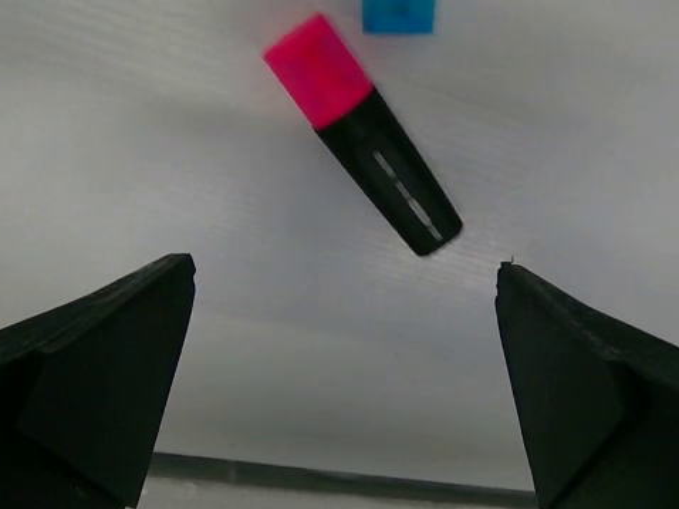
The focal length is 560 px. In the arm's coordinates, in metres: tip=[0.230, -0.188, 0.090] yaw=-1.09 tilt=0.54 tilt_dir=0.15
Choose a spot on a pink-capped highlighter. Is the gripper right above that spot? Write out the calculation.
Pink-capped highlighter: pixel (311, 61)
Spot straight below the gripper: (310, 179)
Error right in the picture ≈ 0.000 m
Error up in the picture ≈ 0.047 m
Picture right, in the arm's axes = (cos(yaw), sin(yaw)) = (cos(-1.09), sin(-1.09)) = (0.462, -0.887)
Picture up, in the arm's axes = (-sin(yaw), cos(yaw)) = (0.887, 0.462)
Move = error right × picture right + error up × picture up = 0.000 × (0.462, -0.887) + 0.047 × (0.887, 0.462) = (0.042, 0.022) m
Target = tip + move = (0.230, -0.188) + (0.042, 0.022) = (0.272, -0.166) m
Length of the move = √(0.042² + 0.022²) = 0.047 m
Lined up (within 0.02 m)? 0.047 ≥ 0.02, so no
